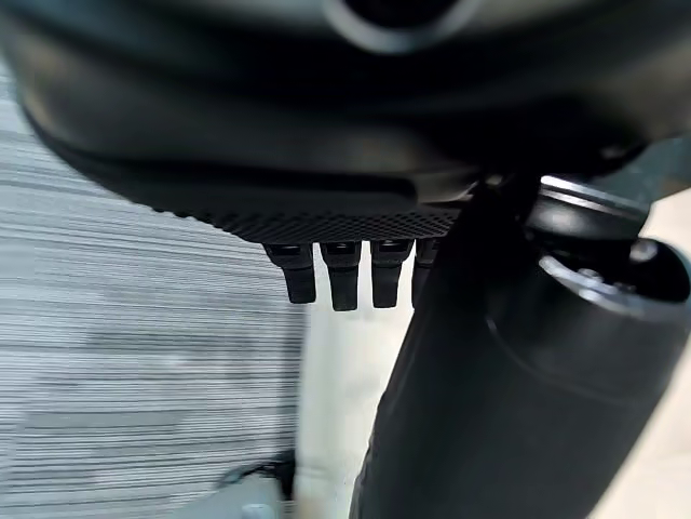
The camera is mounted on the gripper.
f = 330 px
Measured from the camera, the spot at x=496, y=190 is 6.3 cm away.
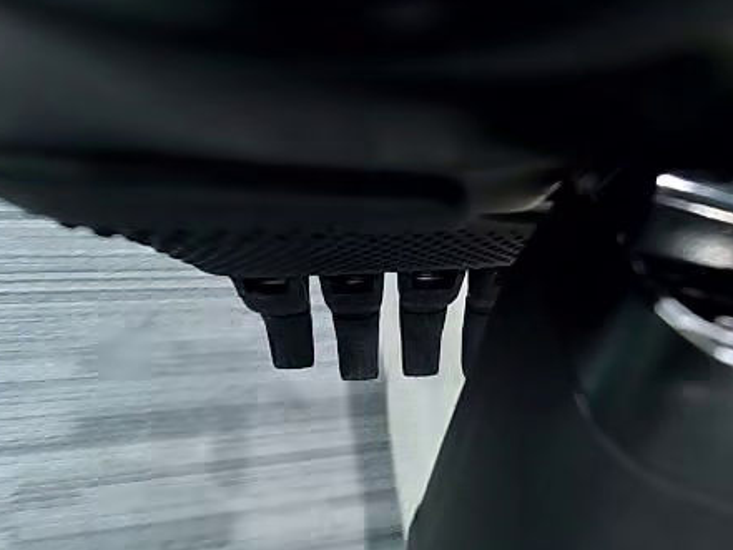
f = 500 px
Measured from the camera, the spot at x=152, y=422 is 58.9 cm away.
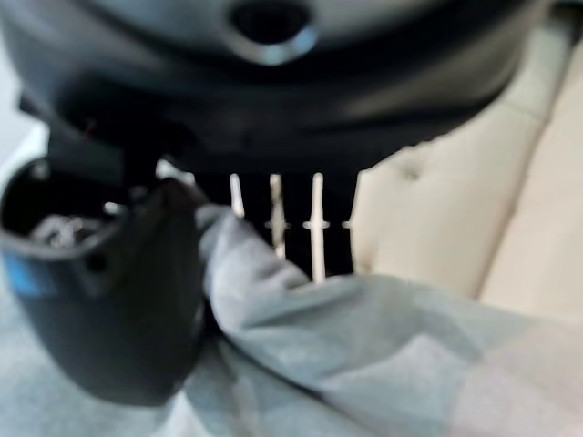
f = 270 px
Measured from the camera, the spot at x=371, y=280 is 9.1 cm away.
